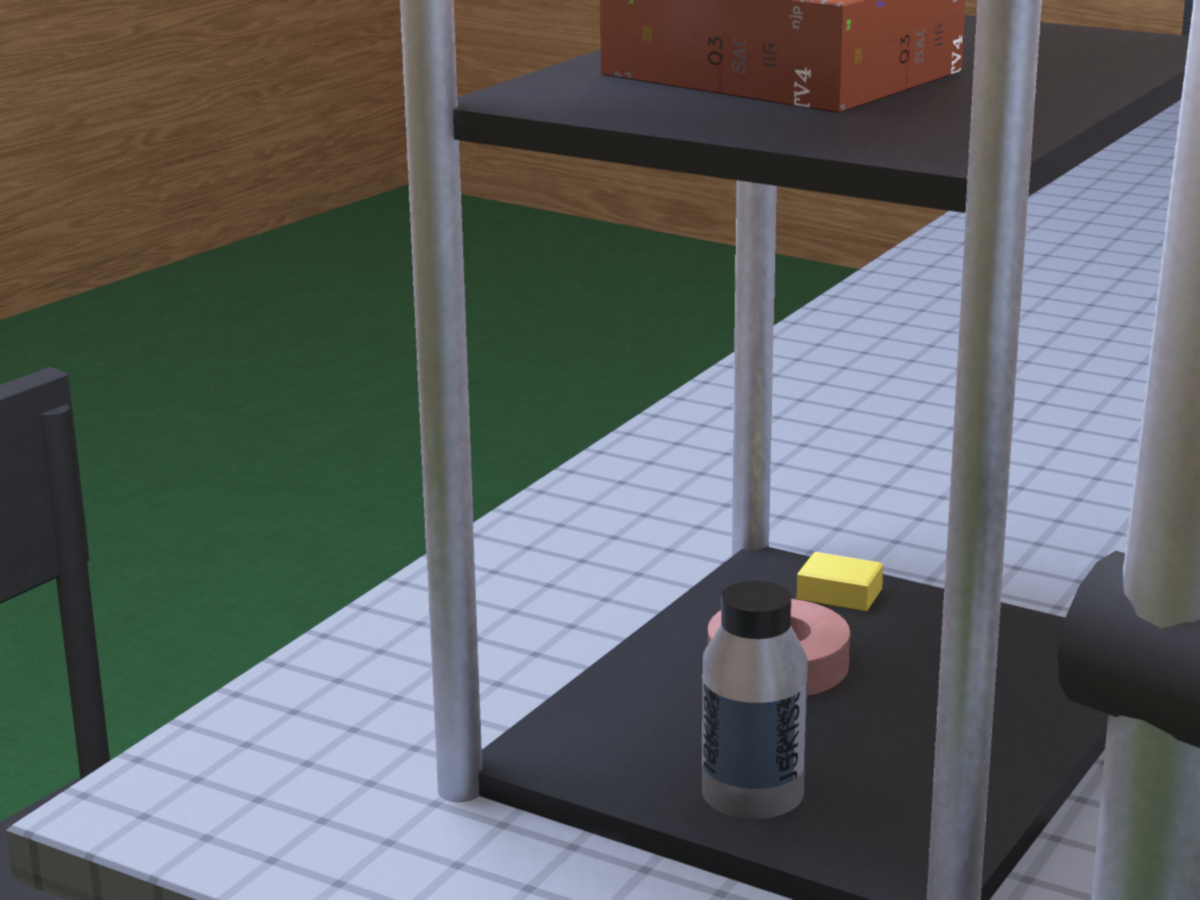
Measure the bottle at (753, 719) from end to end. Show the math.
True size ~ 10.4 cm
Opposite edges: (751, 818), (757, 581)
Apparent size = sqrt((757 - 751)**2 + (818 - 581)**2) = 237 px
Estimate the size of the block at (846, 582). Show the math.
True size ~ 4.4 cm
Opposite edges: (797, 574), (881, 588)
Apparent size = sqrt((881 - 797)**2 + (588 - 574)**2) = 85 px
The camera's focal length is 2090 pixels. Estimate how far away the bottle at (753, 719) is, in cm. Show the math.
Depth = focal length * true size / apparent size = 2090 * 10.4 / 237 = 91.7 cm
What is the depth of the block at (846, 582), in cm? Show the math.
Depth = focal length * true size / apparent size = 2090 * 4.4 / 85 = 108.2 cm
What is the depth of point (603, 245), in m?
5.035
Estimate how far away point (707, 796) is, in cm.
91.9
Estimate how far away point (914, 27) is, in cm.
84.5
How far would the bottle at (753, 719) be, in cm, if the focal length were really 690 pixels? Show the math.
Depth = focal length * true size / apparent size = 690 * 10.4 / 237 = 30.3 cm
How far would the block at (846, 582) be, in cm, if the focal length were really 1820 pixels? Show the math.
Depth = focal length * true size / apparent size = 1820 * 4.4 / 85 = 94.2 cm
